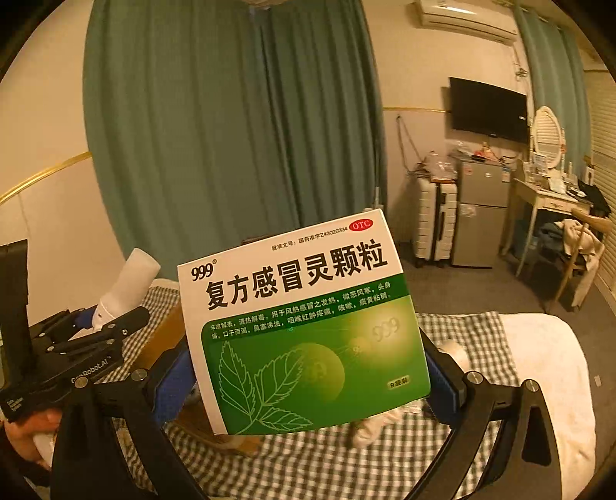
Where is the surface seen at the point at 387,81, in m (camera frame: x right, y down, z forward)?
(0.604, -1.355, 1.362)

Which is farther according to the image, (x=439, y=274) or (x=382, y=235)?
(x=439, y=274)

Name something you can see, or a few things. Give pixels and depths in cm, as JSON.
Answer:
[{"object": "green-and-white medicine box", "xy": [304, 327], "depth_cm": 8.4}]

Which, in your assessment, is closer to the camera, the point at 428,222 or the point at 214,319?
the point at 214,319

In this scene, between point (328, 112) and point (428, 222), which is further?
point (328, 112)

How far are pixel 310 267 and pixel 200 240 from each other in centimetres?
125.7

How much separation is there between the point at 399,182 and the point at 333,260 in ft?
6.293

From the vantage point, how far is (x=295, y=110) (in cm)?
173.5

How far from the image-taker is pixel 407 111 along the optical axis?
1.434m

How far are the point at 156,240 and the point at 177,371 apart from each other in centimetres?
107.9

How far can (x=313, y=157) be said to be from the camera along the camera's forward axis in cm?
191.1

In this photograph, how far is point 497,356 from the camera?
340 millimetres

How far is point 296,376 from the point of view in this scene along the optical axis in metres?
0.079

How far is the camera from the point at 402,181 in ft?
5.697

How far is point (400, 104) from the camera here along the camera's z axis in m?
1.428

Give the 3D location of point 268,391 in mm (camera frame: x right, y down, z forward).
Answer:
(-15, 50, 78)

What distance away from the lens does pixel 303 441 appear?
1.006 feet

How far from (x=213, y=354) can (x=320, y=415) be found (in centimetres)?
4.8
